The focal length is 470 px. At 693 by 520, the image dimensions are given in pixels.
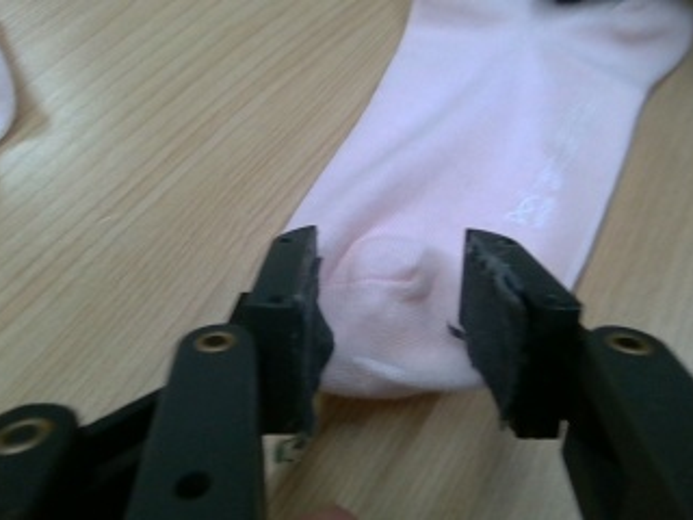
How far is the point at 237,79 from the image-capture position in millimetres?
151

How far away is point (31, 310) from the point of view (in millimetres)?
111

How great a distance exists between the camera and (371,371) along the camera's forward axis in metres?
0.098

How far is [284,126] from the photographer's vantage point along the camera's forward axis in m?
0.142

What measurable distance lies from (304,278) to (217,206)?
0.189ft

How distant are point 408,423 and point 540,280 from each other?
4.5 cm

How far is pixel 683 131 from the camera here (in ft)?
0.487

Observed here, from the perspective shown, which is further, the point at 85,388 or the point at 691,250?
the point at 691,250

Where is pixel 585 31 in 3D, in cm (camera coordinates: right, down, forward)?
(8.2, -7.8, 16.0)

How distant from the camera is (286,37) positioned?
0.532 feet

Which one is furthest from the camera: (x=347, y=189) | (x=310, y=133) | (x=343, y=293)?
(x=310, y=133)

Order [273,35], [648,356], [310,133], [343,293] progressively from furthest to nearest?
[273,35]
[310,133]
[343,293]
[648,356]

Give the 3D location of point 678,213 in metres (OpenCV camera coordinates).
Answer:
(0.094, -0.013, 0.133)

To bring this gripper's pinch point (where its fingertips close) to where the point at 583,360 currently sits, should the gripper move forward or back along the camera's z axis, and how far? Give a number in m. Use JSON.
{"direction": "back", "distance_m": 0.046}

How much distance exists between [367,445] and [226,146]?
91mm

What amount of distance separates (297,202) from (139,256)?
0.141 feet

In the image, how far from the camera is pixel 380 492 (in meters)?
0.095

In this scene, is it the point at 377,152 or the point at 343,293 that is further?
the point at 377,152

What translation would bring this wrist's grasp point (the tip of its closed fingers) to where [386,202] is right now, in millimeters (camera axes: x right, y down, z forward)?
(1, -21, 1)

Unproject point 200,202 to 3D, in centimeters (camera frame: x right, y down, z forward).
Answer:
(-4.0, -1.6, 12.8)

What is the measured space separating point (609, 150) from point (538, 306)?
95 millimetres

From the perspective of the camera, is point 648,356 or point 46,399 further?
point 46,399

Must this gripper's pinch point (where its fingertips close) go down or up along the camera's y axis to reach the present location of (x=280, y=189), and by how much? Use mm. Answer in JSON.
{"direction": "up", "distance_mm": 27}

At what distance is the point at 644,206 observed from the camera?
133mm

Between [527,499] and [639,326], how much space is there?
5.2cm

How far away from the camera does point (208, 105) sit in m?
0.145

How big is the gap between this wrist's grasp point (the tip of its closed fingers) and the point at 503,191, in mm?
42
